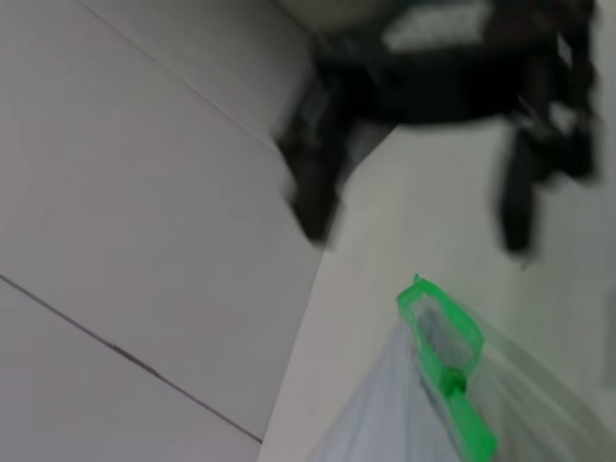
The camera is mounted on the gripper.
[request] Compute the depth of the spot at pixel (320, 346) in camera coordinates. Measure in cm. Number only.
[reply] 59.2
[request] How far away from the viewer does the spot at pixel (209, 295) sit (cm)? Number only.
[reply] 63.4
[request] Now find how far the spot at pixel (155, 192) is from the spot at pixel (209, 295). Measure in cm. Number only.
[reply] 13.5
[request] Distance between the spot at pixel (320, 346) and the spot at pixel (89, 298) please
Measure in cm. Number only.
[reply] 22.6
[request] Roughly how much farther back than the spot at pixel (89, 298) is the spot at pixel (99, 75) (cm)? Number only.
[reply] 15.7
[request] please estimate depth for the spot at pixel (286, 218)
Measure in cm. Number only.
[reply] 78.7
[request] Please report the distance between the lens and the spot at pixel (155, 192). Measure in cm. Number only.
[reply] 66.5
